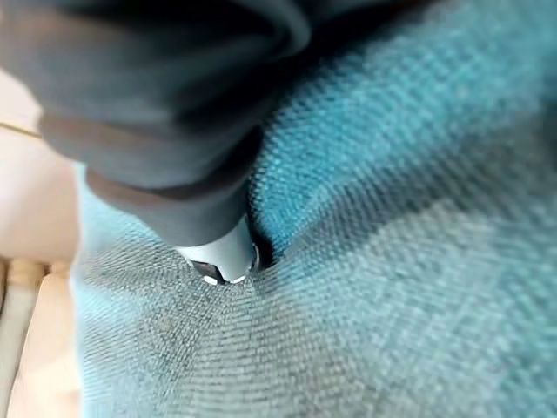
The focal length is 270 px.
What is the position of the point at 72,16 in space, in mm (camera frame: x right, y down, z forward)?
(-31, -32, 43)

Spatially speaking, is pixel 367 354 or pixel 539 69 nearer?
pixel 539 69

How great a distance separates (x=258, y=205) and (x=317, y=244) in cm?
2.3

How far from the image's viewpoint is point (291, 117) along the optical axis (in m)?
0.08

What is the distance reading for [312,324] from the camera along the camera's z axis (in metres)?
0.08

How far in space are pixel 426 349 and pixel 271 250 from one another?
1.96 inches

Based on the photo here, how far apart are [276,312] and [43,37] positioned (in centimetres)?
8.9

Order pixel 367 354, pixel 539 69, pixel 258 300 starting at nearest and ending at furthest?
1. pixel 539 69
2. pixel 367 354
3. pixel 258 300

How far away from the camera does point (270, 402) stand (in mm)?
89

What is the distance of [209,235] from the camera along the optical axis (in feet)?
0.26

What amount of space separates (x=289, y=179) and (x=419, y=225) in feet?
0.12

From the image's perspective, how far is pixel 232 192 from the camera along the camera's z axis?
74mm

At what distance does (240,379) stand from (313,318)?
0.04 m

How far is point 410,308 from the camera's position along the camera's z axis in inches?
2.81

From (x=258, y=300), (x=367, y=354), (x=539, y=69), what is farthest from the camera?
(x=258, y=300)

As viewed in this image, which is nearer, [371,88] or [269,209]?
[371,88]

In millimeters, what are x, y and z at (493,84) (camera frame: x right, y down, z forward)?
(44, -27, 53)

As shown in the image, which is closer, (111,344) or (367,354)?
(367,354)

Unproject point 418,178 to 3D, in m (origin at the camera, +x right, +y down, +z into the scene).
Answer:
(0.034, -0.010, 0.061)

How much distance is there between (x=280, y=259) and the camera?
93 millimetres

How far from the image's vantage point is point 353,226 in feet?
0.25

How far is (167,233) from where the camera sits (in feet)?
0.25
